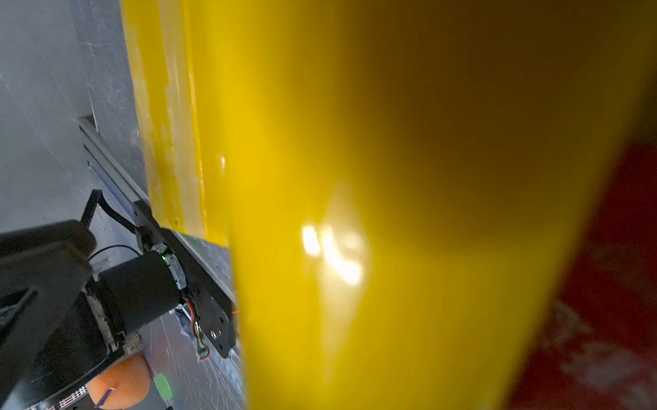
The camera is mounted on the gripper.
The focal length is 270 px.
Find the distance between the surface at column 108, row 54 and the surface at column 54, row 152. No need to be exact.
About 0.27 meters.
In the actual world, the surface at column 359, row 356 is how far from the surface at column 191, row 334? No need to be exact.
The distance is about 0.34 meters.
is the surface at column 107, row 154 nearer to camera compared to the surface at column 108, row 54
No
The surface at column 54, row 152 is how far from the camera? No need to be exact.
It's about 0.43 meters away.
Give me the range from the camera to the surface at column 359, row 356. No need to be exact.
0.07 meters, roughly.
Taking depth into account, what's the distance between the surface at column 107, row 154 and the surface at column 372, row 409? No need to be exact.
~0.46 meters
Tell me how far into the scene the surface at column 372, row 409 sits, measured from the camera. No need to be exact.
0.07 meters.
